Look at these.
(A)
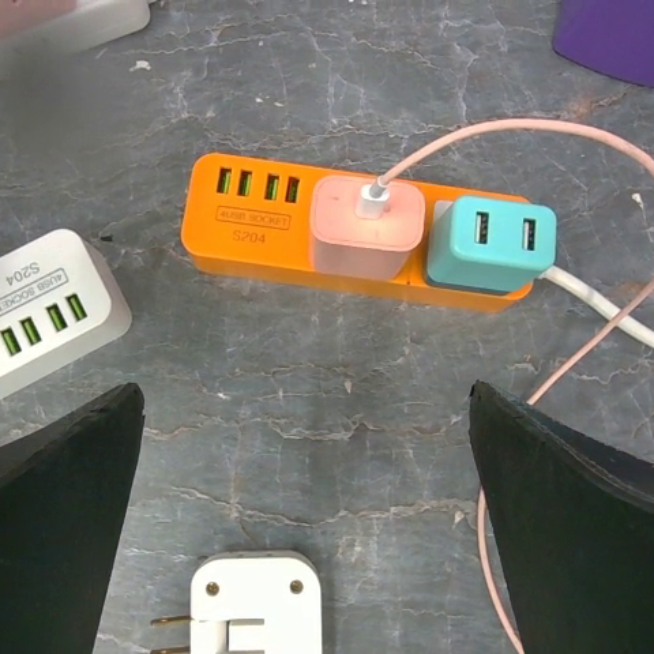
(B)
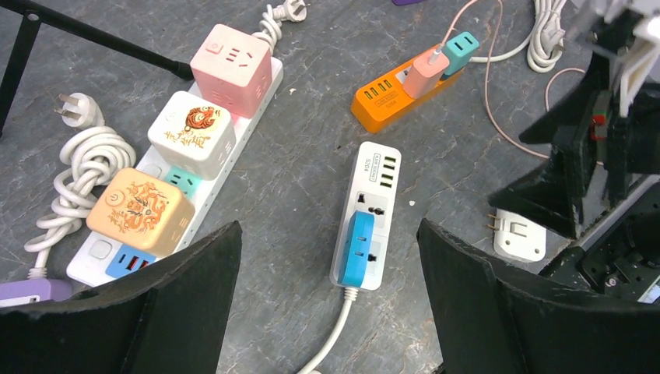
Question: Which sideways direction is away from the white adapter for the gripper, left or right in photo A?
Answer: right

